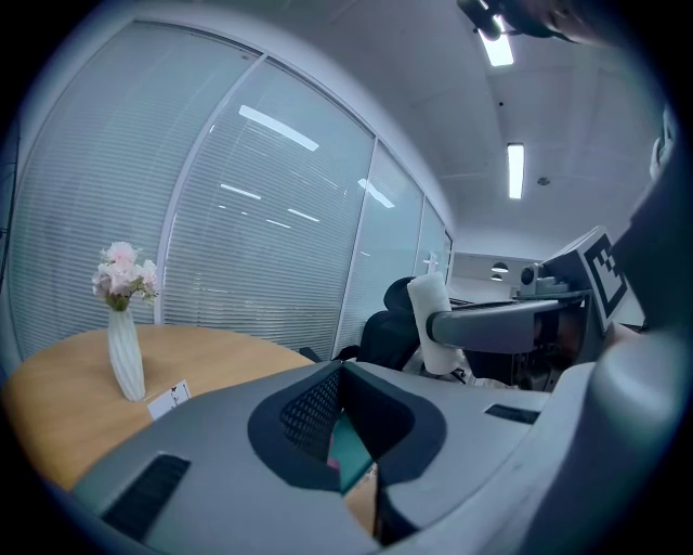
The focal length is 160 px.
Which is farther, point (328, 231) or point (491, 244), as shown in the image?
point (491, 244)

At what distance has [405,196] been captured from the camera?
5.560ft

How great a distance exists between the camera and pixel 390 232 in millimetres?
1559

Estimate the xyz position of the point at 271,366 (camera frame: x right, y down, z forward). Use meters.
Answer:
(-0.270, 0.317, 0.509)

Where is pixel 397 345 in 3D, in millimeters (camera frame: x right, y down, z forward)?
(250, 332, 752)

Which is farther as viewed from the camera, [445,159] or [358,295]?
[445,159]

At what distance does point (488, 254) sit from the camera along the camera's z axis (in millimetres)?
3117

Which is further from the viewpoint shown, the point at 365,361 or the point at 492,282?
the point at 492,282

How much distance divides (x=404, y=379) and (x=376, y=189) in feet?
5.01

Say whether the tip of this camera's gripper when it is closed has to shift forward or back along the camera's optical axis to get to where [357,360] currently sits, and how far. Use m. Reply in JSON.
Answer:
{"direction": "forward", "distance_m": 0.557}

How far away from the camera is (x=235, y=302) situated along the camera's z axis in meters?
0.73

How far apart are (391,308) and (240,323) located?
757 mm

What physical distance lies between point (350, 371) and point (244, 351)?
653 millimetres

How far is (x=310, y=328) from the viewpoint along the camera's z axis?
106.9cm

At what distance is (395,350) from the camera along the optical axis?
0.78 metres

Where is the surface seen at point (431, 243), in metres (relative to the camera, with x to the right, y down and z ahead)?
(1.345, -0.550, 2.412)

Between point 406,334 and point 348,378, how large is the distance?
723 mm

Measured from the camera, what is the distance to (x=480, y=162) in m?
2.11

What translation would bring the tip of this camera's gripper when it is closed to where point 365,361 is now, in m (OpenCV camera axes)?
(0.071, 0.310, 0.551)

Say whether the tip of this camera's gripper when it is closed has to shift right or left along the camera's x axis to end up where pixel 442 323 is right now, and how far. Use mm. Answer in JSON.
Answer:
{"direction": "right", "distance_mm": 63}

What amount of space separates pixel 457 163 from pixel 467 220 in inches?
59.55

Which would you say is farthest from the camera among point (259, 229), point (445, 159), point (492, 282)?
point (492, 282)

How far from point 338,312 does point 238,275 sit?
0.75m

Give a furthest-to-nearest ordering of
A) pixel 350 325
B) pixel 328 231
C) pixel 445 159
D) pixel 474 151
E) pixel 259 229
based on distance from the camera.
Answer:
pixel 445 159
pixel 474 151
pixel 350 325
pixel 328 231
pixel 259 229

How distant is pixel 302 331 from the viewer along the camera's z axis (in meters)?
1.03

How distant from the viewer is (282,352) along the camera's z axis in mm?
627

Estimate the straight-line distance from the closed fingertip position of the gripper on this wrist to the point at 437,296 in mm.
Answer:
77
